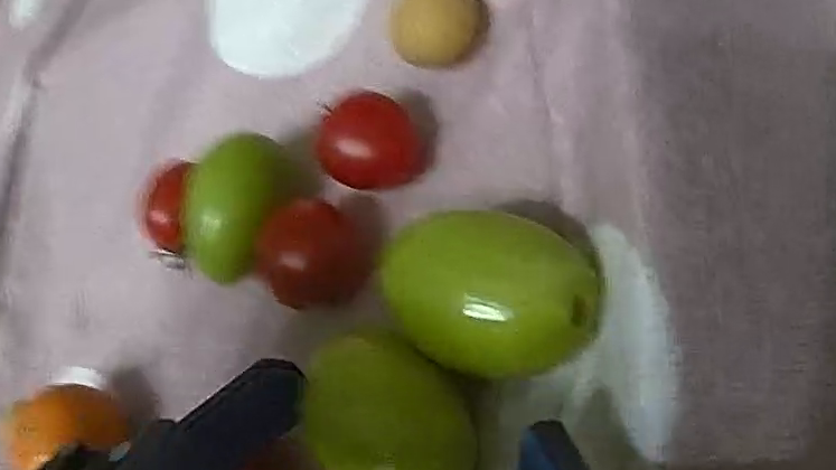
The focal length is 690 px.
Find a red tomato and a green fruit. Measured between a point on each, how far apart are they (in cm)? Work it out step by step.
Red tomato: pixel (368, 143), depth ≈ 18.1 cm
Green fruit: pixel (492, 294), depth ≈ 12.9 cm
Offset in the image plane ≈ 4.4 cm
Depth offset = 18.1 - 12.9 = 5.2 cm
Distance = sqrt(offset in the image plane^2 + depth offset^2) = sqrt(4.4^2 + 5.2^2) = 6.8 cm
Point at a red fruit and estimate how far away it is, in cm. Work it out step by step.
Location: (163, 209)
Edge pixels: (160, 250), (169, 164)
Size in pixels = sqrt((169 - 160)^2 + (250 - 164)^2) = 86 px
True size ≈ 2.9 cm
Distance = focal length * true size / size in pixels = 690 * 2.9 / 86 = 23.3 cm
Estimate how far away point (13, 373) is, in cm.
26.5
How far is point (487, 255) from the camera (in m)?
0.133
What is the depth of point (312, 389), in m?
0.148
